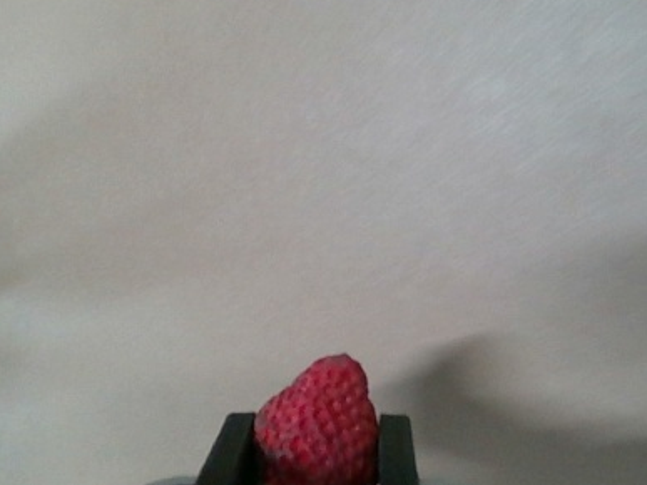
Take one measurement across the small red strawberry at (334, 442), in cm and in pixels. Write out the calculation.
Real size ≈ 2.6 cm
Edge pixels: (260, 451), (376, 438)
Apparent size = √((376 - 260)² + (451 - 438)²) = 117 px
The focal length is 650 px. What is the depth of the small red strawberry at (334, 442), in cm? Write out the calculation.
Depth = focal length × real size / apparent size = 650 × 2.6 / 117 = 14.4 cm
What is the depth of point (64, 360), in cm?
26.7
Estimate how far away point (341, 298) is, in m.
0.202
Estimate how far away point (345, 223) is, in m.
0.198
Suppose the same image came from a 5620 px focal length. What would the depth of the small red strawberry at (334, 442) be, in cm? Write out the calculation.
Depth = focal length × real size / apparent size = 5620 × 2.6 / 117 = 124.9 cm
